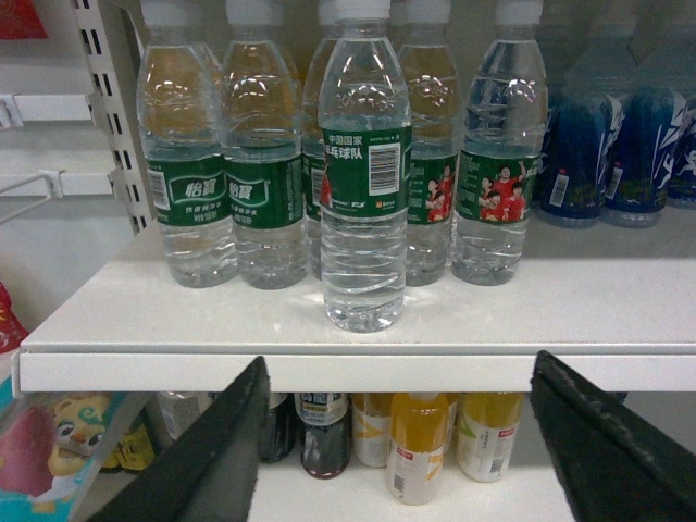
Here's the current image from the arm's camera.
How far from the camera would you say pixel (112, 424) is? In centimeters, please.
54.3cm
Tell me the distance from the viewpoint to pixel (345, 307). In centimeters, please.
32.8cm
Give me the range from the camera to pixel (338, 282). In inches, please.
12.6in
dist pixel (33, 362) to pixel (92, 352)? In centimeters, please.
4.1cm
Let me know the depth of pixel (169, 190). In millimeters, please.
344mm
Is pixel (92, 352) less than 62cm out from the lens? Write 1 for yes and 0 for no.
1
